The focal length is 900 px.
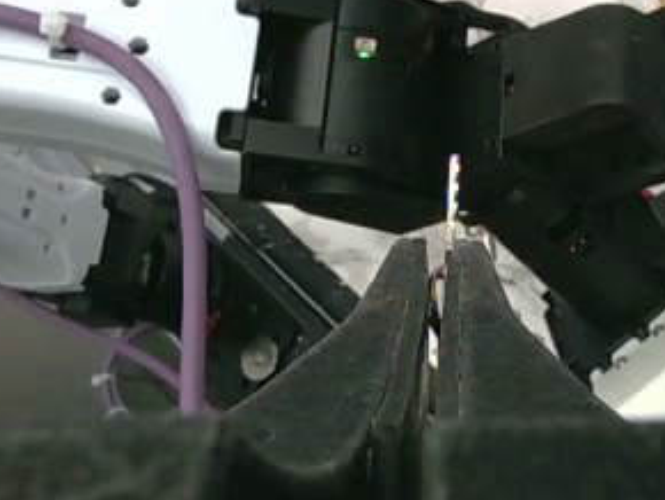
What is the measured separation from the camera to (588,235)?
337 mm

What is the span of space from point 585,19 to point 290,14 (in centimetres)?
9.8

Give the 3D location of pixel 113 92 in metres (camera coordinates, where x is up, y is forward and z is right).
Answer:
(0.050, 0.297, -0.069)

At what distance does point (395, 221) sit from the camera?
1.068 feet

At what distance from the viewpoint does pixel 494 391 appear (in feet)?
0.28

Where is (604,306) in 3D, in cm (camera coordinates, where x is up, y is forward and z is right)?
(-2.3, 35.7, 11.0)

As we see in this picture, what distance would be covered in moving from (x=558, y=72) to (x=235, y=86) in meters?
0.10

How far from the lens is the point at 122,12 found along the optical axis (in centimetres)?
29.8

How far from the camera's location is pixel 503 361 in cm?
9.3

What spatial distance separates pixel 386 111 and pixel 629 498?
0.27 meters

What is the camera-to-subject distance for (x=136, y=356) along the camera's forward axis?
0.67 meters

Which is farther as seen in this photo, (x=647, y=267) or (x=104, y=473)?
(x=647, y=267)

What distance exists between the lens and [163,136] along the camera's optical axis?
0.29m

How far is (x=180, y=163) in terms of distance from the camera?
291mm

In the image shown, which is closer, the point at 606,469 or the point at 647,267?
the point at 606,469

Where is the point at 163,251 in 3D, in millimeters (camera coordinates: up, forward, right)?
(1, 623, -108)

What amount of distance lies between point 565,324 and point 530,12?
26.9cm

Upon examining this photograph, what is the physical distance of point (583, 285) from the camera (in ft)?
1.15

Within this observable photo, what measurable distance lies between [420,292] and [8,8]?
0.22 meters

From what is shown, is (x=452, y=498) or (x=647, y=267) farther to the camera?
(x=647, y=267)

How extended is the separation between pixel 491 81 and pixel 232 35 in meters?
0.09
